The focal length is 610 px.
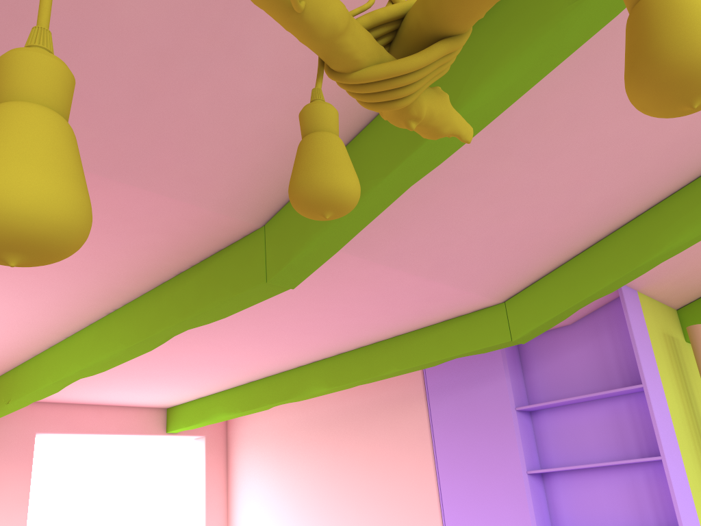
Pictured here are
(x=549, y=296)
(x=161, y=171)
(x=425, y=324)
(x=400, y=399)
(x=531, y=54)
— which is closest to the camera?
(x=531, y=54)

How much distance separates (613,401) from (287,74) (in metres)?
3.60

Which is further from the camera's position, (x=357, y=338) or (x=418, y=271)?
(x=357, y=338)

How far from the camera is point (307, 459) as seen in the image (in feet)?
20.4

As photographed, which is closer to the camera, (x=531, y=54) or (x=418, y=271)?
(x=531, y=54)

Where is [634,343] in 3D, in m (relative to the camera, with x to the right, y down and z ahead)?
(1.97, 0.51, 4.20)

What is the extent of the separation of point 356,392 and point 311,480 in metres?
1.04

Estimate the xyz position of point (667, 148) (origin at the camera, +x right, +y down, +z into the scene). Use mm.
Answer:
(1588, -610, 3045)

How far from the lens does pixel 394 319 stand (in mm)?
4241

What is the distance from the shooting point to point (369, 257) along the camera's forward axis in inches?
124

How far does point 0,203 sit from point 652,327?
16.0ft

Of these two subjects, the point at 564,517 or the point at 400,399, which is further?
the point at 400,399

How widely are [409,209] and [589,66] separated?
0.98 metres

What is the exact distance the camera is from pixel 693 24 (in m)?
0.55

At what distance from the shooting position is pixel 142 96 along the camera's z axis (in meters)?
1.96

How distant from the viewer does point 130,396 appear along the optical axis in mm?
6011

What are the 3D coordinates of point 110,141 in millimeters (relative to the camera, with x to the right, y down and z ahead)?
(-819, -439, 2072)

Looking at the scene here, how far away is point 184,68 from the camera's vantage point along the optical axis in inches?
75.3

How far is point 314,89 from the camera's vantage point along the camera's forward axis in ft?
2.98

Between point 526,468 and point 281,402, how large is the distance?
2.17 metres

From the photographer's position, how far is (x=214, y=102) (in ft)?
6.74

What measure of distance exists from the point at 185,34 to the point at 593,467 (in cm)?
402

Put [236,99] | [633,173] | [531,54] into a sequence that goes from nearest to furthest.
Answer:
1. [531,54]
2. [236,99]
3. [633,173]
